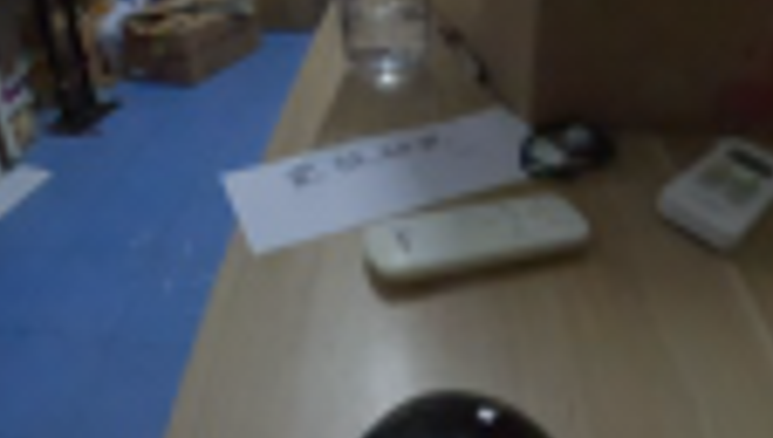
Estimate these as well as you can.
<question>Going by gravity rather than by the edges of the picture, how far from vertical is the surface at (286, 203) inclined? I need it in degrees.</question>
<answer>89°</answer>
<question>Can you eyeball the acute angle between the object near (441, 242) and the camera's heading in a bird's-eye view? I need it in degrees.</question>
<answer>78°</answer>
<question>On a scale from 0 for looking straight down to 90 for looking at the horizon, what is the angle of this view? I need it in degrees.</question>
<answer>55°</answer>
